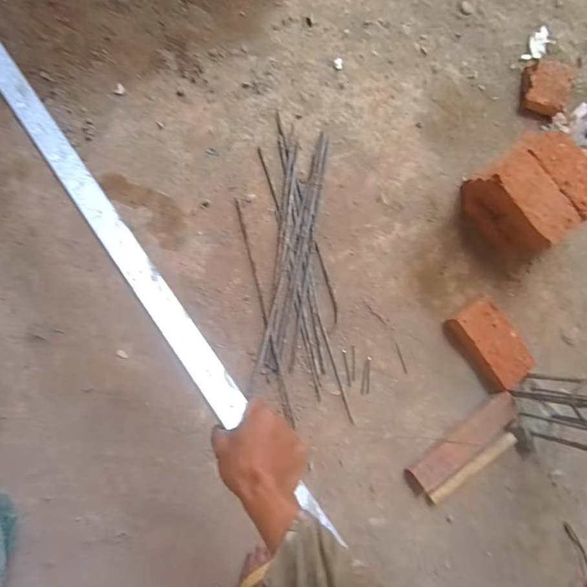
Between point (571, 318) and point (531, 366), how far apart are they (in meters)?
0.19

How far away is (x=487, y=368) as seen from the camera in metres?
0.86

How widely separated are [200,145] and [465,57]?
0.70 m

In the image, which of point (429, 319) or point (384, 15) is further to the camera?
point (384, 15)

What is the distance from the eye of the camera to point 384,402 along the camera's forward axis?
0.86 m

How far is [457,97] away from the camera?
38.71 inches

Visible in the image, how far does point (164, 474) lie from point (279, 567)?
21.21 inches

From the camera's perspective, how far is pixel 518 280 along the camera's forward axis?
3.038ft

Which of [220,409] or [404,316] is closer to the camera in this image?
[220,409]

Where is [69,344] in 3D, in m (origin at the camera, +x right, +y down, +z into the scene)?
(-0.454, 0.103, 0.797)

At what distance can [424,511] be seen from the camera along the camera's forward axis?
82.9 cm

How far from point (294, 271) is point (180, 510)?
20.89 inches

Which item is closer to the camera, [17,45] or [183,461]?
[183,461]

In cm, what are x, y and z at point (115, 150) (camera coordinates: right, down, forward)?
(-39.0, -31.3, 86.0)

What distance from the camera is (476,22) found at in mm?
999

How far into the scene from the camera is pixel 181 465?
774mm

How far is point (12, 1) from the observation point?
2.865ft

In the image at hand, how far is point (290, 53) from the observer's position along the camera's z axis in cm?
95.5

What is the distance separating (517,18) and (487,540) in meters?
1.26

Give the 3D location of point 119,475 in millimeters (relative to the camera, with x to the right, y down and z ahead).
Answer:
(-341, 356, 769)

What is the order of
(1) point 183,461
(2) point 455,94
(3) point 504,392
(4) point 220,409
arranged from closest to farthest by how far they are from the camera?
1. (4) point 220,409
2. (1) point 183,461
3. (3) point 504,392
4. (2) point 455,94

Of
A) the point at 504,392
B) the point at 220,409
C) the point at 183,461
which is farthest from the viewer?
the point at 504,392

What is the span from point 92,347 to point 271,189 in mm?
511
